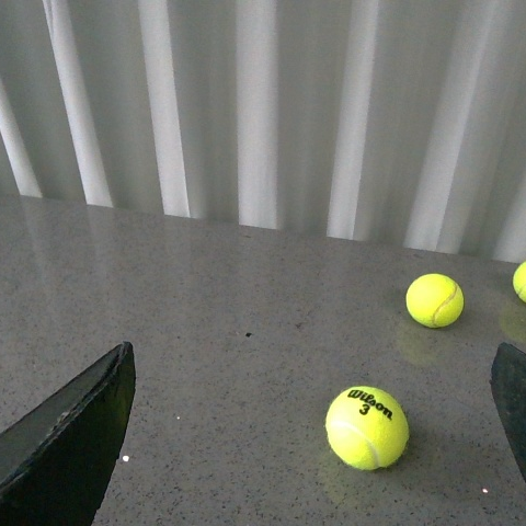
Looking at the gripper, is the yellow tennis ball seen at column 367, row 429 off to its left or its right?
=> I'd say right.
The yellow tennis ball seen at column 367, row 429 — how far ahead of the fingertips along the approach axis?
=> The yellow tennis ball seen at column 367, row 429 is 6.4 inches ahead.
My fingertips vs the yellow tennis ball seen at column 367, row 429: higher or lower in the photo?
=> The fingertips are higher in the photo.
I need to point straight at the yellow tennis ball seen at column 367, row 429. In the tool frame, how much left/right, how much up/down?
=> The sideways and vertical offset from the gripper's axis to the yellow tennis ball seen at column 367, row 429 is 2.8 inches right and 8.6 inches down.
